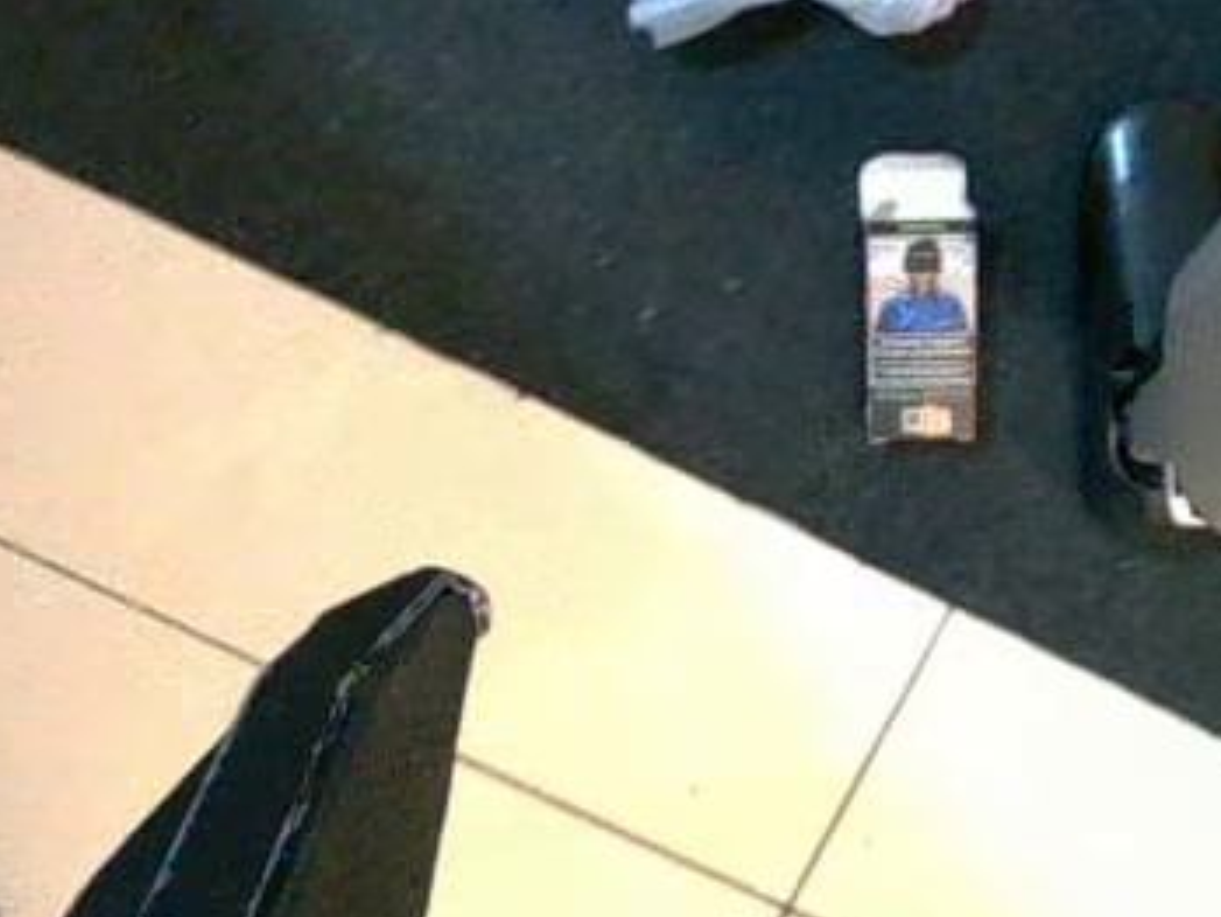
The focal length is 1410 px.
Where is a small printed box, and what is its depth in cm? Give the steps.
Location: (918, 215)
Opposite edges: (917, 154), (925, 438)
Size in the image = √((925 − 917)² + (438 − 154)²) = 284 px
True size ≈ 12.2 cm
Depth = focal length × true size / size in the image = 1410 × 12.2 / 284 = 60.6 cm
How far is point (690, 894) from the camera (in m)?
0.690
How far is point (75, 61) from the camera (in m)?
0.623
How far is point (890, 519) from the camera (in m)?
0.641
